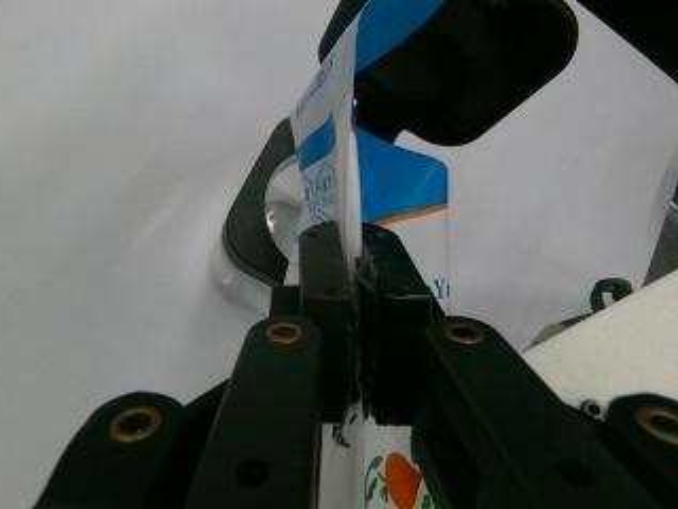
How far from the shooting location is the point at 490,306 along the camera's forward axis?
30.2cm

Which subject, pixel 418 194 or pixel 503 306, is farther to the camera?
pixel 503 306

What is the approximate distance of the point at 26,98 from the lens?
0.757 ft

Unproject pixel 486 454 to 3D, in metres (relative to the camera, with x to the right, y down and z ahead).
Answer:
(0.018, 0.024, 0.057)

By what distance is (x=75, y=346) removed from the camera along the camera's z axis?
0.211 metres

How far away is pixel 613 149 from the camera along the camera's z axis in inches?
14.92

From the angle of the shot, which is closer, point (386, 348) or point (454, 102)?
point (386, 348)

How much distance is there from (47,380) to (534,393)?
219 millimetres

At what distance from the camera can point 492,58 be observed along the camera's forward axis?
0.518 ft

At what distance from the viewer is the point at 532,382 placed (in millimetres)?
65

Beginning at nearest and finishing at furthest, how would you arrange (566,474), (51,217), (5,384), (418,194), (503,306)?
(566,474)
(418,194)
(5,384)
(51,217)
(503,306)

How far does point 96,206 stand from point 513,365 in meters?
0.226

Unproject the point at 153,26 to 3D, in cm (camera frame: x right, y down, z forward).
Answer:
(-11.2, -13.8, 26.7)

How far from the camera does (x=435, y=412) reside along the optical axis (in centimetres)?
7.7

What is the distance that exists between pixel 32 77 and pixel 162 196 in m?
0.095

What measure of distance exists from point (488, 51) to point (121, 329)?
20.0 centimetres

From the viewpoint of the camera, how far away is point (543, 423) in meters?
0.058
